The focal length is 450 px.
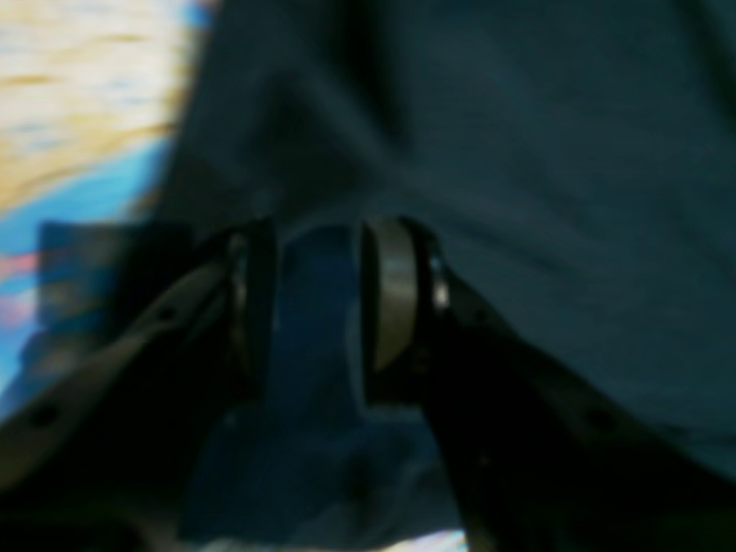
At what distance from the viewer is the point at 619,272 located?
17.3cm

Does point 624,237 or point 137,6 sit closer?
point 137,6

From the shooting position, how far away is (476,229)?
155mm

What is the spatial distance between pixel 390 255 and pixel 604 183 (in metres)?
0.113

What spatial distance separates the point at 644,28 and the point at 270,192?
5.89 inches

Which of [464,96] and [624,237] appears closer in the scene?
[464,96]

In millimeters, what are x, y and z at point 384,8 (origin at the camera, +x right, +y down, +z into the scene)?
(5, -85, 141)

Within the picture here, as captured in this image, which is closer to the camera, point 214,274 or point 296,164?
point 214,274

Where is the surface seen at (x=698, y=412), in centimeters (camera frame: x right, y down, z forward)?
(12.9, 5.4, 18.4)

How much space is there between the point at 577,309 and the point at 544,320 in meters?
0.014

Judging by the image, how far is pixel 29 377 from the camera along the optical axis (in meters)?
0.127

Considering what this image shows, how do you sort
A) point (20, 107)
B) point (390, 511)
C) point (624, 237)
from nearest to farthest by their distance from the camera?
1. point (20, 107)
2. point (390, 511)
3. point (624, 237)

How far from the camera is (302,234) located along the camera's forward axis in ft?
0.456

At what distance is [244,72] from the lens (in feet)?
0.442

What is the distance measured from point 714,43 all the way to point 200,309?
208mm

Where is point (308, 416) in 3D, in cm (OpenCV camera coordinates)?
(-2.0, 4.6, 14.4)

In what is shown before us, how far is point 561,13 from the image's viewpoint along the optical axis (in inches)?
6.49

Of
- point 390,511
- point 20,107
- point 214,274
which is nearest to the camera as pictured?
point 214,274

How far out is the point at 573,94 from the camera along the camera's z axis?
6.40 inches

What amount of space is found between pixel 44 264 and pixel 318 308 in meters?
0.084

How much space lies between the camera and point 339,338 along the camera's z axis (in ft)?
0.474

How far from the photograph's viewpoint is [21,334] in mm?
125
